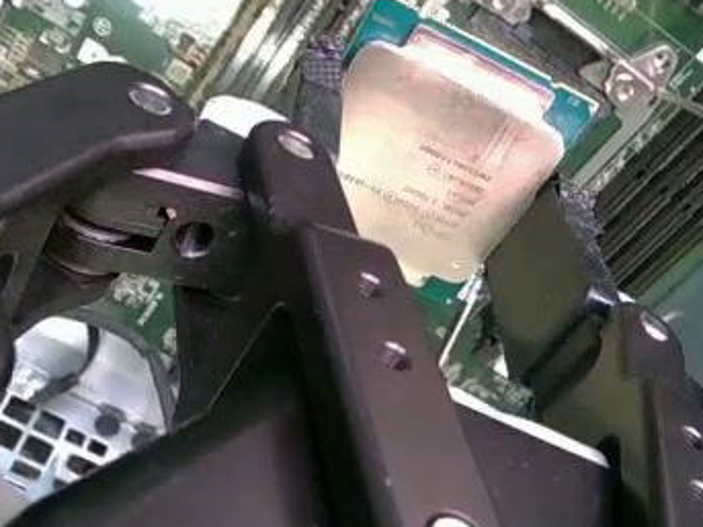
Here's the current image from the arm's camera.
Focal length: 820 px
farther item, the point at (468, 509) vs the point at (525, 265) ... point at (525, 265)
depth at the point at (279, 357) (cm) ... 8.7
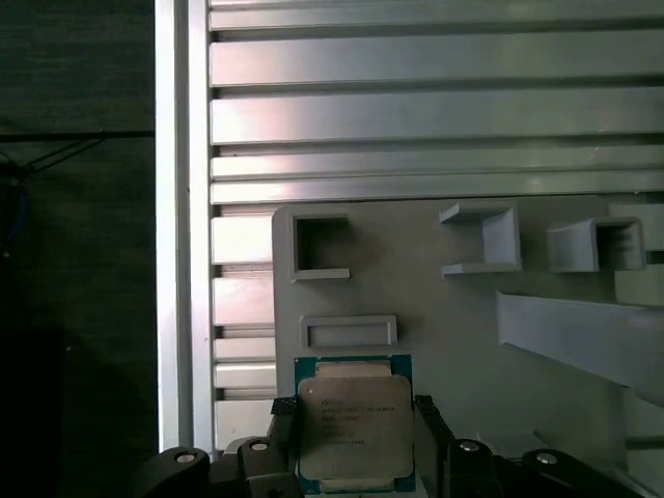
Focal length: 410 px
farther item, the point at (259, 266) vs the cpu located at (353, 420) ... point at (259, 266)
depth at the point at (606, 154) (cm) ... 27.2
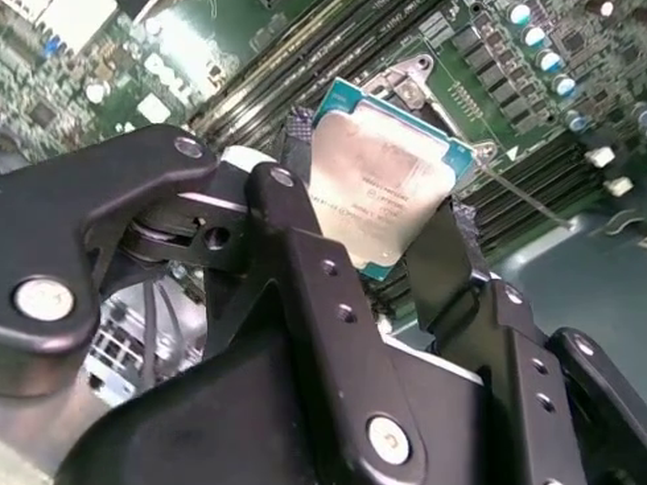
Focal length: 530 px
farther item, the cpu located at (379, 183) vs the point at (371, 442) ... cpu located at (379, 183)
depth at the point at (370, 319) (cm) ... 8.2
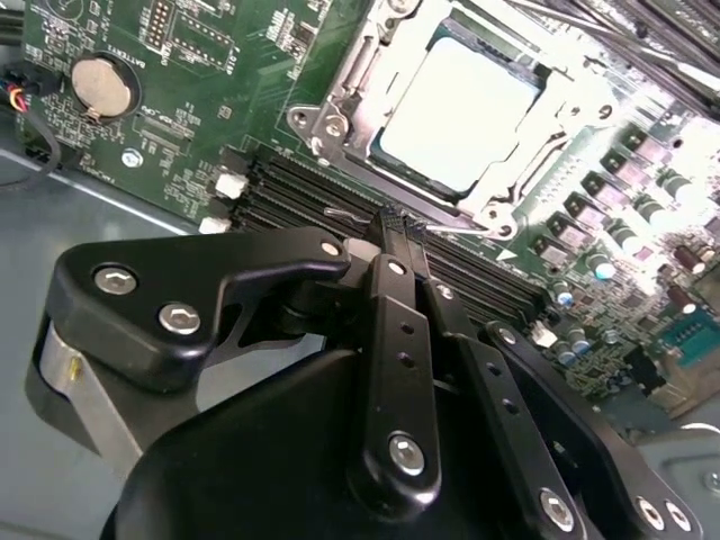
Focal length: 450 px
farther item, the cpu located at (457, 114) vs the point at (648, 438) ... point at (648, 438)
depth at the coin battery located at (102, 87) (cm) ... 15.5
